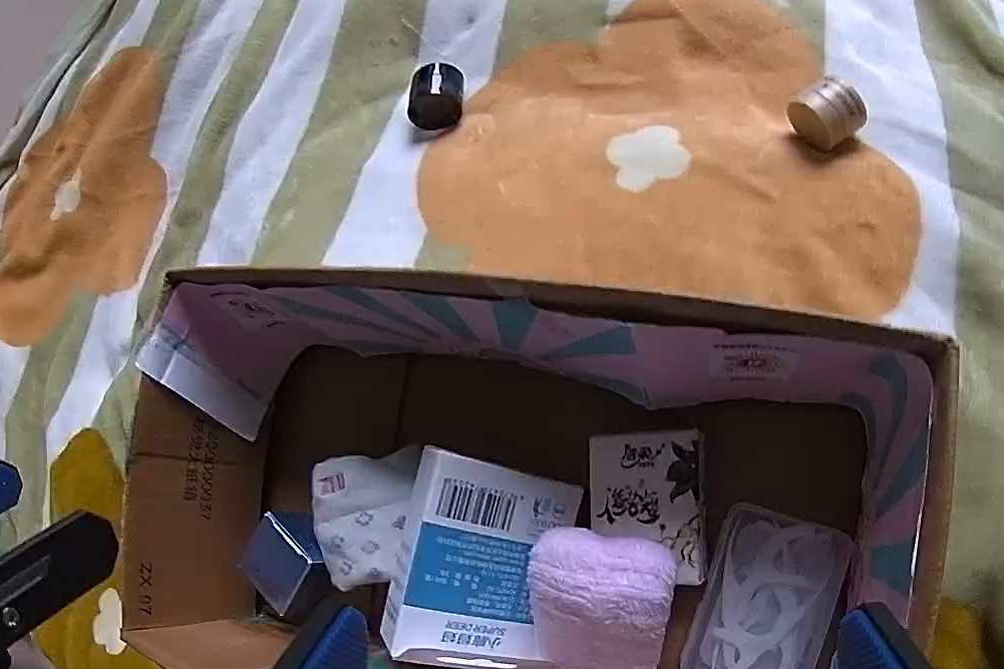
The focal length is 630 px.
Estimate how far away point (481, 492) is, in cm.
22.1
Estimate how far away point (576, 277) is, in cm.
27.3
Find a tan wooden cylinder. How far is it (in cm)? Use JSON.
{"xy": [825, 111], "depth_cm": 24.8}
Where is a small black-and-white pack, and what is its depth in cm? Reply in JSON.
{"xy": [647, 489], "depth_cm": 22.9}
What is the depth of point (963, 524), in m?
0.202
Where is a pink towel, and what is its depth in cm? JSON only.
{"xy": [602, 609], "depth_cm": 19.1}
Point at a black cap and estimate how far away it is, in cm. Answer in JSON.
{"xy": [431, 95], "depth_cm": 30.1}
